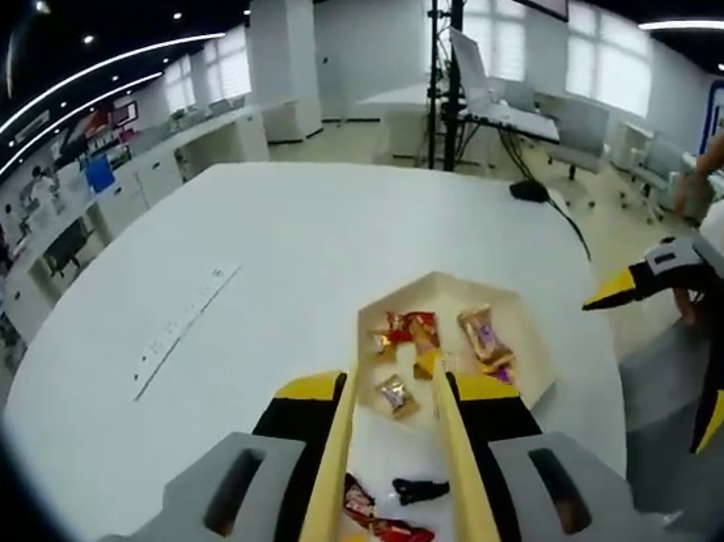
### Could you estimate how far the thin strip @ (189, 325) is from the camera? A rough figure will do.
Roughly 0.4 meters.

### Given the pale hexagonal tray @ (532, 338) and the point at (172, 322), return the one farther from the camera.
the point at (172, 322)

### Is the point at (217, 58) or is the point at (212, 132) the farther one from the camera?
The point at (217, 58) is deeper.

### How far do you reckon the thin strip @ (189, 325) is from the pale hexagonal tray @ (532, 338)? A rough figure will do.
That's roughly 0.5 meters.

### Tell me how far into the scene the point at (576, 149) sits, measured from the camera. A rough figure will do.
About 1.8 meters.

### the depth at the point at (280, 67)? A rough figure will do.
That's 3.2 meters.

